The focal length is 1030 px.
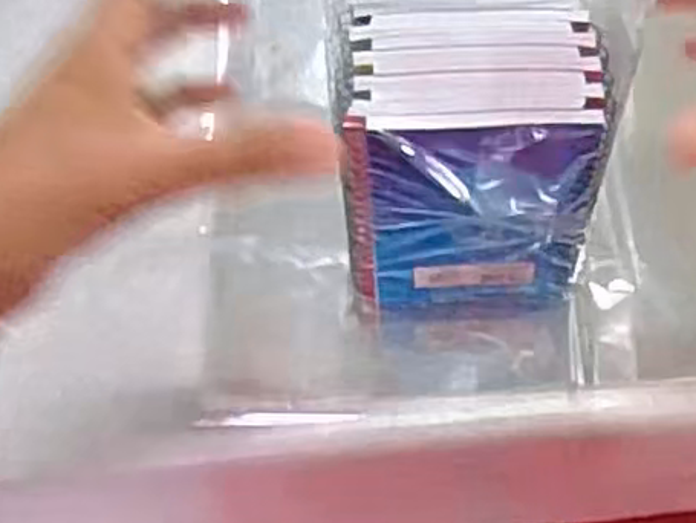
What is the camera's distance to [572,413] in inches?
16.84

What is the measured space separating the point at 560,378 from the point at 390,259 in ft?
0.288

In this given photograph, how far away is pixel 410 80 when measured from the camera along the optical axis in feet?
1.157

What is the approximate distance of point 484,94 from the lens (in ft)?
1.149

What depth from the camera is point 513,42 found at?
1.181 ft

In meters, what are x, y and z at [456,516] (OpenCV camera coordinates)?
(0.053, 0.120, 0.501)

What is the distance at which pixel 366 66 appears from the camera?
35.4 centimetres

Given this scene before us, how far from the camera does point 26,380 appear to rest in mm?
443

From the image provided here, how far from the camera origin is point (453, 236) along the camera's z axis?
0.398 metres

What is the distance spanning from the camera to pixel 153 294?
46.1 centimetres

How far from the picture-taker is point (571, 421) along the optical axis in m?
0.431

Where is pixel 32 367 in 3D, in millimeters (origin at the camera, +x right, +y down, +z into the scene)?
(-127, 42, 445)

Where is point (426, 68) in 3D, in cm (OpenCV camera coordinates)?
(2.8, -6.8, 35.6)
